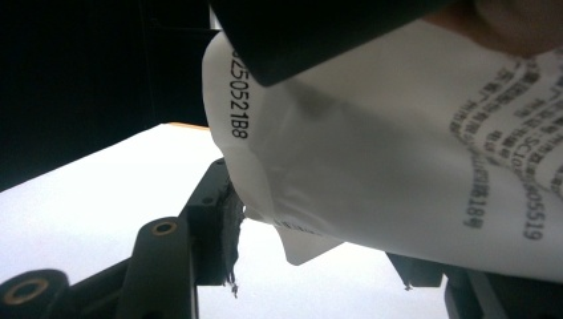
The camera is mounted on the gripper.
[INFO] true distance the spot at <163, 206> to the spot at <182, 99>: 119 centimeters
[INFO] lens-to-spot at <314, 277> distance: 24 centimeters
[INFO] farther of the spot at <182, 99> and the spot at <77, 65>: the spot at <182, 99>
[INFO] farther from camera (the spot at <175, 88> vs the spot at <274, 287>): the spot at <175, 88>
